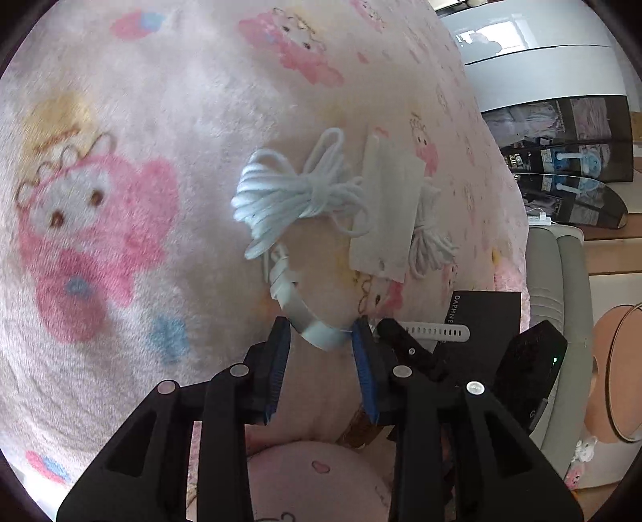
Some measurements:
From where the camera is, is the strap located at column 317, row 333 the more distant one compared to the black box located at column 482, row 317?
Nope

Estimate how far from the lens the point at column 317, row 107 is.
The depth is 13.9 cm.

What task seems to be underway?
The gripper seems to be picking up or positioning a pale, curved strap on a soft printed fabric.

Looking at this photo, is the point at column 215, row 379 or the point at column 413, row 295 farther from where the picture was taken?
The point at column 413, row 295 is the farther one.

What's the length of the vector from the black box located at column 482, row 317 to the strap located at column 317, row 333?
Approximately 26.8 cm.

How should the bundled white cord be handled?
Grip it gently around its tied middle so the loops don't come loose or snag on the fabric.

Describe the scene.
A black two-fingered gripper reaches over a fluffy pale pink fabric printed with pink cartoon characters. A pale strap, bundled white cords and some black items lie near its fingers. Off to the right are a grey-green chair-like seat, a round mirror-like object and some dark packages.

